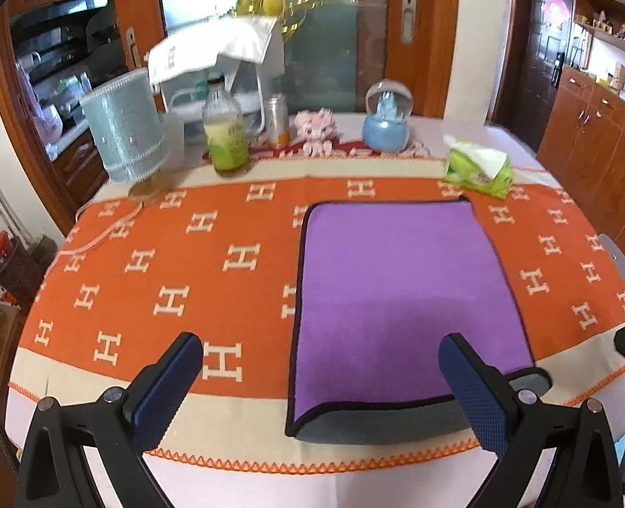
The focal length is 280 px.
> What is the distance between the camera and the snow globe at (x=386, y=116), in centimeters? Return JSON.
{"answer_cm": 52.4}
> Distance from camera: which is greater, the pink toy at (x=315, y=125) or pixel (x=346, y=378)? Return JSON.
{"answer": "pink toy at (x=315, y=125)"}
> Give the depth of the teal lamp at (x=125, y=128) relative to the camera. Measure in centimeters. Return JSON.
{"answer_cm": 35.7}
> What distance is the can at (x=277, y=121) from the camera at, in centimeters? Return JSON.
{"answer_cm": 55.6}
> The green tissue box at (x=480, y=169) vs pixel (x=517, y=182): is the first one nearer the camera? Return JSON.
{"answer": true}
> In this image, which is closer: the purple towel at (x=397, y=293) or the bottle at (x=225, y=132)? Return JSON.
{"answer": "purple towel"}
